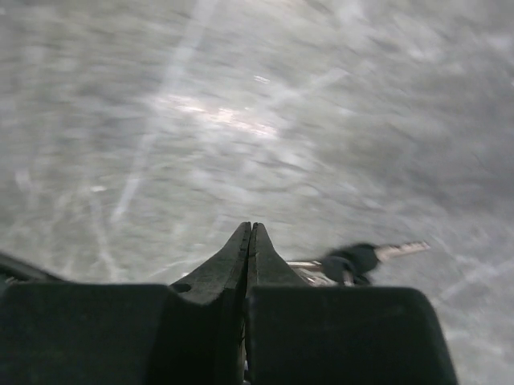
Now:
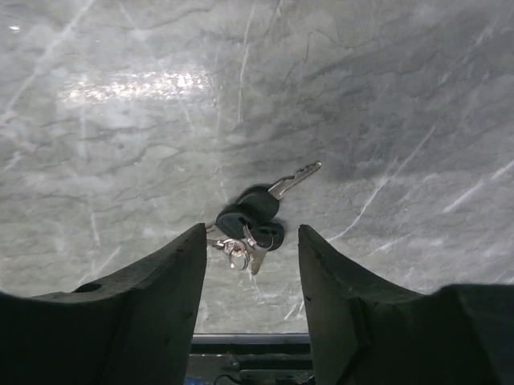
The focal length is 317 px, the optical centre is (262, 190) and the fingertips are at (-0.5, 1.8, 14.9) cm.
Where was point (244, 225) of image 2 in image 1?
[344, 270]
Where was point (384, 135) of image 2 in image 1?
[488, 242]
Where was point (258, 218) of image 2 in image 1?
[358, 269]
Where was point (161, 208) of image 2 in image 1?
[280, 232]
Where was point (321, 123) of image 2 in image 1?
[442, 217]
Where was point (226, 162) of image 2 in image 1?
[353, 217]
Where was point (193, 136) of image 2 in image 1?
[339, 189]
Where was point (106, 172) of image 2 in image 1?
[256, 190]
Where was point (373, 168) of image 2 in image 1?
[467, 264]
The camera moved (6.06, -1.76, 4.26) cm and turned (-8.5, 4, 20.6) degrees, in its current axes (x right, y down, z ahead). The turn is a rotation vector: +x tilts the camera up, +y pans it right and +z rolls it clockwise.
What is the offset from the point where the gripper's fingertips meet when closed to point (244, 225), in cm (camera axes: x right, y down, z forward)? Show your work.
Same point in image 1: (344, 270)
Lens distortion: small
Without the rotation = (344, 270) rotated by (8.5, -4, -20.6) degrees = (334, 193)
Shift in x = 334 - 244 = 90 px
Pixels from centre = 334 - 262 = 72 px
Depth = (focal length * move right - pixels from centre * move ahead) / shift = (317 * 6.06 - 72 * 4.26) / 90 = (1921.02 - 306.72) / 90 = 1614.3 / 90 = 17.9 cm
Right of the camera = (x - centre x) * depth / focal length = (244 - 262) * 17.9 / 317 = -1.0 cm
Down from the camera = (y - centre y) * depth / focal length = (225 - 190) * 17.9 / 317 = 2.0 cm
From the fingertips = (right, down, depth) - fingertips = (-1.0, 2.0, 17.9) - (-0.5, 1.8, 14.9) = (-0.5, 0.2, 3.0) cm
Would the fingertips close on that exact spot? no
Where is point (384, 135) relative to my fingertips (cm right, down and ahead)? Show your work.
Same point in image 1: (488, 242)
Lens distortion: small
Without the rotation = (488, 242) rotated by (8.5, -4, -20.6) degrees = (453, 119)
Shift in x = 453 - 384 = 69 px
Pixels from centre = 453 - 262 = 191 px
Depth = (focal length * move right - pixels from centre * move ahead) / shift = (317 * 6.06 - 191 * 4.26) / 69 = (1921.02 - 813.66) / 69 = 1107.36 / 69 = 16.0 cm
Right of the camera = (x - centre x) * depth / focal length = (384 - 262) * 16.0 / 317 = 6.2 cm
Down from the camera = (y - centre y) * depth / focal length = (135 - 190) * 16.0 / 317 = -2.8 cm
From the fingertips = (right, down, depth) - fingertips = (6.2, -2.8, 16.0) - (-0.5, 1.8, 14.9) = (6.7, -4.6, 1.1) cm
Would the fingertips close on that exact spot? no
